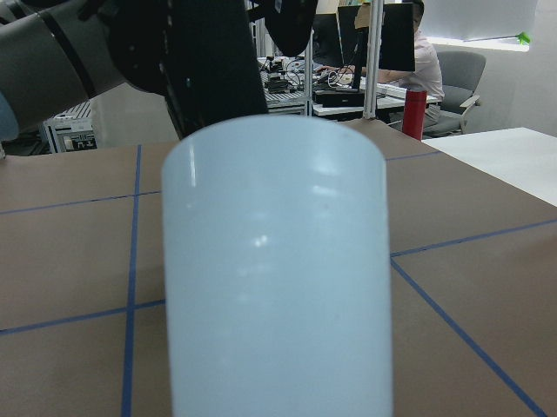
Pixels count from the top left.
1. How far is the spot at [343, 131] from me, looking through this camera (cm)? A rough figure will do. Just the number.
13
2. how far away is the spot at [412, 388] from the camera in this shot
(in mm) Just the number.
428
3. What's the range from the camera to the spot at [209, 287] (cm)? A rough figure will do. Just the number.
12
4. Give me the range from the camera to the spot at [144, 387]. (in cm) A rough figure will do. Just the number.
44
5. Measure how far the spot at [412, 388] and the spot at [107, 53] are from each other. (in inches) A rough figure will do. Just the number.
17
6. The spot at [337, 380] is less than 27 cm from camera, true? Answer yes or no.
Yes.
